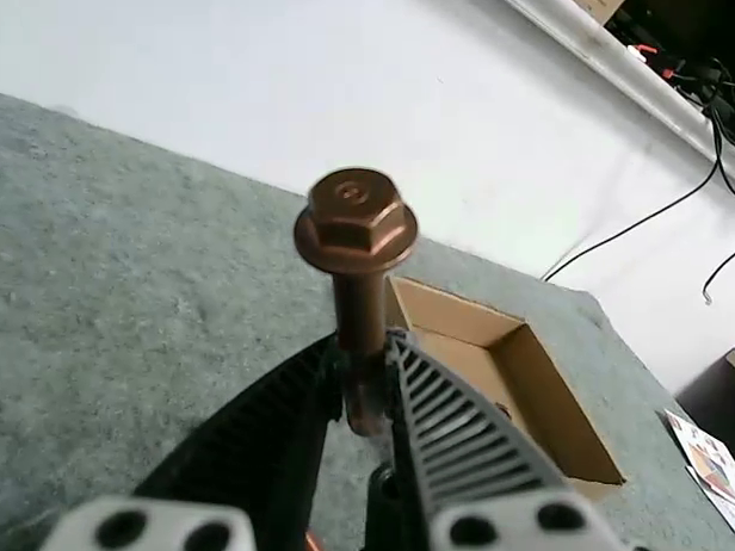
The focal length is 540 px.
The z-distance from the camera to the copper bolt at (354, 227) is 9.4 cm.
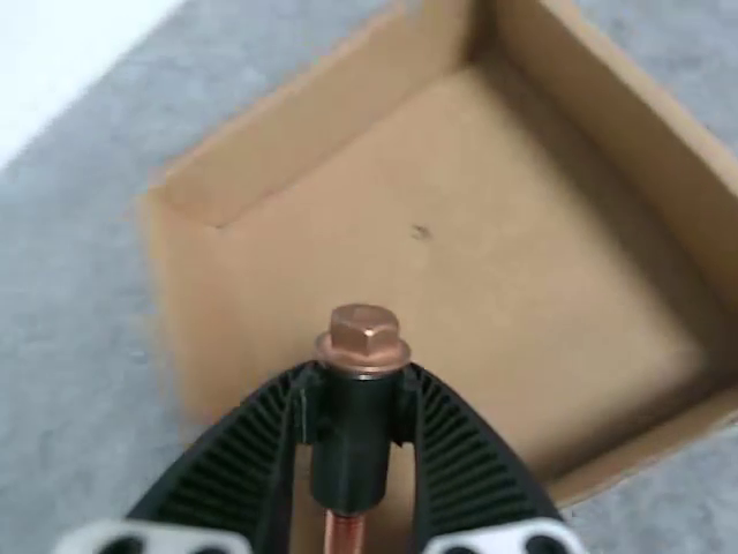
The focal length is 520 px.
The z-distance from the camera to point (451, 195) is 19.9 cm.
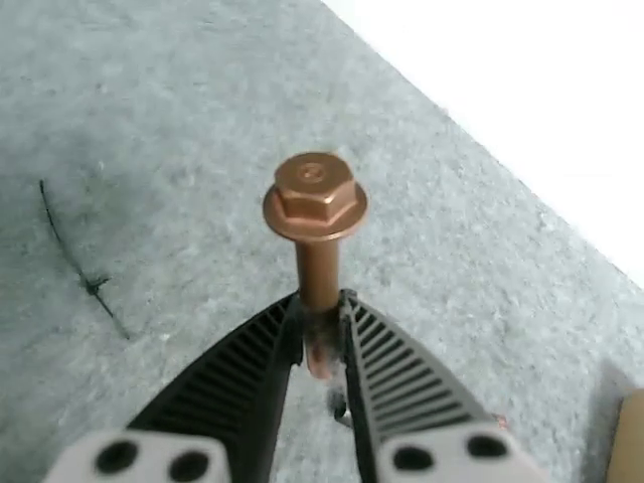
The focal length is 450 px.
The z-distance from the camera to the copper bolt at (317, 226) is 10.0 cm.
